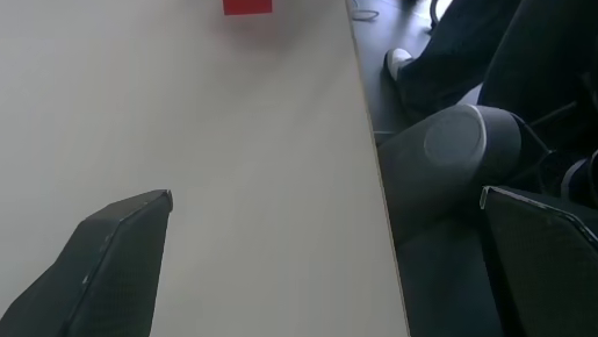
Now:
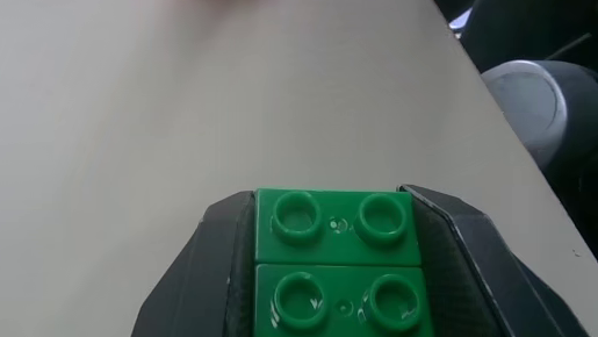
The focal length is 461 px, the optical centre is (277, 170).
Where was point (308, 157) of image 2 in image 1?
[275, 117]
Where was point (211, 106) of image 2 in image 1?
[232, 85]
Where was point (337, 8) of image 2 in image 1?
[319, 43]
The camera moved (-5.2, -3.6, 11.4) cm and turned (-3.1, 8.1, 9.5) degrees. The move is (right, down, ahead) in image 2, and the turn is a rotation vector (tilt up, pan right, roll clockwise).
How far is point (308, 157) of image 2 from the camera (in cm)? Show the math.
In image 1: (275, 117)
Lens distortion: small
Without the rotation = (275, 117) rotated by (3.1, -8.1, -9.5) degrees = (198, 97)
Disparity in x = 198 - 308 = -110 px
Pixels from centre = 198 - 277 = -79 px
Depth = (focal length * move right - pixels from centre * move ahead) / disparity = (461 * (-5.2) - (-79) * 11.4) / (-110) = (-2397.2 - (-900.6)) / (-110) = -1496.6 / (-110) = 13.6 cm
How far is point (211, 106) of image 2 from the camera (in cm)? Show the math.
In image 1: (232, 85)
Lens distortion: small
Without the rotation = (232, 85) rotated by (3.1, -8.1, -9.5) degrees = (148, 71)
Disparity in x = 148 - 211 = -63 px
Pixels from centre = 148 - 277 = -129 px
Depth = (focal length * move right - pixels from centre * move ahead) / disparity = (461 * (-5.2) - (-129) * 11.4) / (-63) = (-2397.2 - (-1470.6)) / (-63) = -926.6 / (-63) = 14.7 cm
